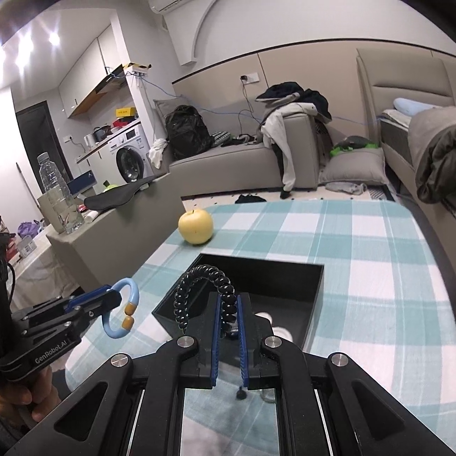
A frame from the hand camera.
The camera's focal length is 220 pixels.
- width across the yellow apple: 2.9 in
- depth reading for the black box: 10.9 in
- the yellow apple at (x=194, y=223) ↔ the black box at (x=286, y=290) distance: 9.5 in
